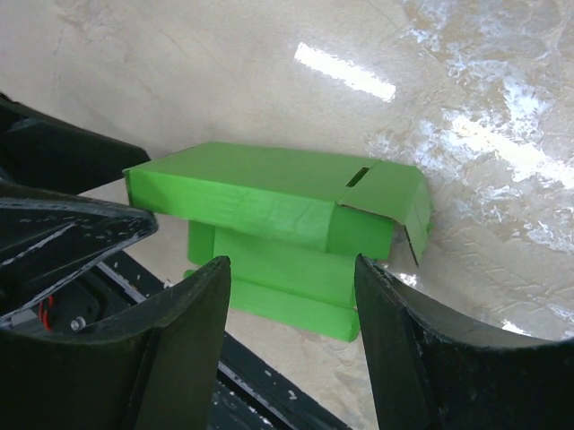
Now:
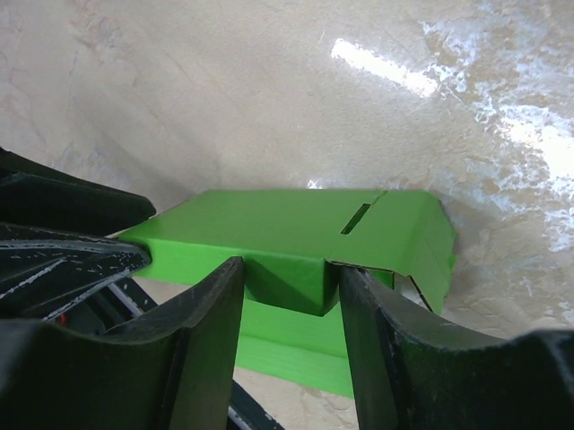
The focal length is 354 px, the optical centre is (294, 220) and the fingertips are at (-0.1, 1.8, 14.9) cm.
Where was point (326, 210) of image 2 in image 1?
[331, 167]
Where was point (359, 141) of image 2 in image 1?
[348, 99]
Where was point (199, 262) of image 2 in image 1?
[214, 200]
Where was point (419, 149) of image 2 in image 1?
[401, 103]
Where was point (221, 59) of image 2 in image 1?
[215, 32]
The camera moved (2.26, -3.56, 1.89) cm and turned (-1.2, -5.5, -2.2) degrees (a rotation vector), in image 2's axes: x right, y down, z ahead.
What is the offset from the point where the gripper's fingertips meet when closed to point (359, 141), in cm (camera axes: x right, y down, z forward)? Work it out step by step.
Same point in image 1: (348, 99)
Lens distortion: small
Corrected for the turn = (348, 99) rotated by (1.2, 5.5, 2.2) degrees = (389, 91)
Parallax in y = 91 - 141 = -50 px
Pixels from centre = 91 - 220 = -129 px
Depth = (focal length · move down - pixels from centre · move ahead) / parallax = (354 · (-3.56) - (-129) · 1.89) / (-50) = (-1260.24 - (-243.81)) / (-50) = -1016.43 / (-50) = 20.3 cm
Right of the camera = (x - centre x) · depth / focal length = (359 - 294) · 20.3 / 354 = 3.7 cm
Down from the camera = (y - centre y) · depth / focal length = (141 - 220) · 20.3 / 354 = -4.5 cm
From the fingertips = (right, down, depth) - fingertips = (3.7, -4.5, 20.3) - (-0.1, 1.8, 14.9) = (3.8, -6.3, 5.4) cm
Would closing now pinch that exact spot? no
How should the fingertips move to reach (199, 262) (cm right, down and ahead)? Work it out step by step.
Same point in image 1: (214, 200)
Lens distortion: small
Corrected for the turn = (214, 200) rotated by (1.2, 5.5, 2.2) degrees = (250, 191)
Parallax in y = 191 - 262 = -71 px
Pixels from centre = 191 - 220 = -29 px
Depth = (focal length · move down - pixels from centre · move ahead) / parallax = (354 · (-3.56) - (-29) · 1.89) / (-71) = (-1260.24 - (-54.81)) / (-71) = -1205.43 / (-71) = 17.0 cm
Right of the camera = (x - centre x) · depth / focal length = (199 - 294) · 17.0 / 354 = -4.6 cm
Down from the camera = (y - centre y) · depth / focal length = (262 - 220) · 17.0 / 354 = 2.0 cm
From the fingertips = (right, down, depth) - fingertips = (-4.6, 2.0, 17.0) - (-0.1, 1.8, 14.9) = (-4.5, 0.2, 2.1) cm
Would closing now pinch that exact spot? maybe
